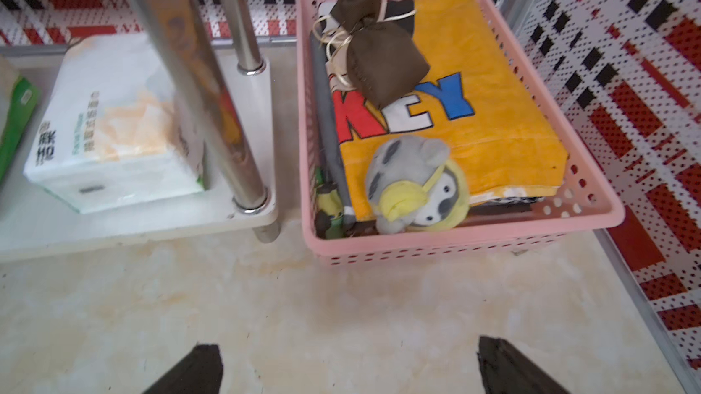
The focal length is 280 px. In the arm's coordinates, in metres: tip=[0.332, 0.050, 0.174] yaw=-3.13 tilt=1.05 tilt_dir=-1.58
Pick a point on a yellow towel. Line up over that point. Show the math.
Yellow towel: at (473, 107)
Going straight down, the gripper lands at: (340, 387)
Offset right in the image ≈ 0.124 m
Offset up in the image ≈ 0.219 m
Image right, in the arm's axes = (cos(yaw), sin(yaw)) = (cos(-3.13), sin(-3.13)) = (-1.000, -0.012)
Image up, in the arm's axes = (-sin(yaw), cos(yaw)) = (0.012, -1.000)
Move = offset right * image right + offset up * image up = 0.124 * (-1.000, -0.012) + 0.219 * (0.012, -1.000) = (-0.121, -0.220) m
Target = tip + move = (0.332, 0.050) + (-0.121, -0.220) = (0.211, -0.170) m
Length of the move = sqrt((-0.121)^2 + (-0.220)^2) = 0.251 m
Lined up before moving (within 0.02 m)? 0.251 >= 0.02, so no
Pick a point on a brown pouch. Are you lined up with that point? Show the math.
Brown pouch: at (386, 63)
Going straight down, the gripper lands at: (340, 387)
Offset right in the image ≈ 0.036 m
Offset up in the image ≈ 0.246 m
Image right, in the arm's axes = (cos(yaw), sin(yaw)) = (cos(-3.13), sin(-3.13)) = (-1.000, -0.012)
Image up, in the arm's axes = (-sin(yaw), cos(yaw)) = (0.012, -1.000)
Move = offset right * image right + offset up * image up = 0.036 * (-1.000, -0.012) + 0.246 * (0.012, -1.000) = (-0.033, -0.246) m
Target = tip + move = (0.332, 0.050) + (-0.033, -0.246) = (0.299, -0.196) m
Length of the move = sqrt((-0.033)^2 + (-0.246)^2) = 0.248 m
Lined up (within 0.02 m)? 0.248 >= 0.02, so no
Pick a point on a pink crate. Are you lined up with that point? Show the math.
Pink crate: at (585, 205)
Going straight down, the gripper lands at: (340, 387)
Offset right in the image ≈ 0.217 m
Offset up in the image ≈ 0.132 m
Image right, in the arm's axes = (cos(yaw), sin(yaw)) = (cos(-3.13), sin(-3.13)) = (-1.000, -0.012)
Image up, in the arm's axes = (-sin(yaw), cos(yaw)) = (0.012, -1.000)
Move = offset right * image right + offset up * image up = 0.217 * (-1.000, -0.012) + 0.132 * (0.012, -1.000) = (-0.215, -0.135) m
Target = tip + move = (0.332, 0.050) + (-0.215, -0.135) = (0.117, -0.085) m
Length of the move = sqrt((-0.215)^2 + (-0.135)^2) = 0.254 m
Lined up (within 0.02 m)? 0.254 >= 0.02, so no
